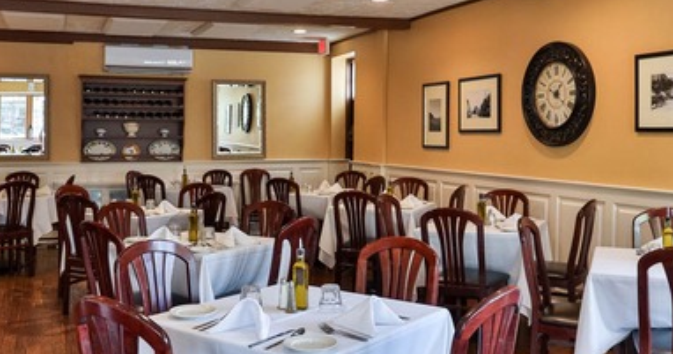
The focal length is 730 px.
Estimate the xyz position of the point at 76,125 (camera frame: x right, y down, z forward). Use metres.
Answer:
(-3.30, -0.65, 9.30)

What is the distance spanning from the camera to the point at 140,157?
31.6ft

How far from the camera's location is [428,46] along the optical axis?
7.80 metres

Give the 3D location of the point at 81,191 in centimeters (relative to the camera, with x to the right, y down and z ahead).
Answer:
(-218, 12, 629)

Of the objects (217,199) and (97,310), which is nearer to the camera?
(97,310)

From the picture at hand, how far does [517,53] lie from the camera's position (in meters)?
6.36

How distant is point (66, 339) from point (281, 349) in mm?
3245

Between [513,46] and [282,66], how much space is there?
443 centimetres

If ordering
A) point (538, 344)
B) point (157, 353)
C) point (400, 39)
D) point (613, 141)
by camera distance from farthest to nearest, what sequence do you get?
point (400, 39) > point (613, 141) > point (538, 344) > point (157, 353)

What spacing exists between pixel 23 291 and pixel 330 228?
2.73 meters

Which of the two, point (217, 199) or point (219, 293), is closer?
point (219, 293)

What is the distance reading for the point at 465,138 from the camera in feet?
23.5

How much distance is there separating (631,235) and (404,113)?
363 centimetres

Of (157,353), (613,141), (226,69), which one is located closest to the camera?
(157,353)

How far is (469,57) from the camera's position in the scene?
7054mm

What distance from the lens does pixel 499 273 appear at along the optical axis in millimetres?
4785

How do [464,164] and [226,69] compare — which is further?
[226,69]

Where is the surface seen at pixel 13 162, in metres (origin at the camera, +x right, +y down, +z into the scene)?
(-3.98, -0.18, 9.04)

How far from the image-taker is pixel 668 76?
4869mm

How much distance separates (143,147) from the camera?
9653mm

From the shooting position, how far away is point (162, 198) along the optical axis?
8244 millimetres

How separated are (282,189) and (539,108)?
118 inches

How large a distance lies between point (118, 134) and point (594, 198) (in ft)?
20.6
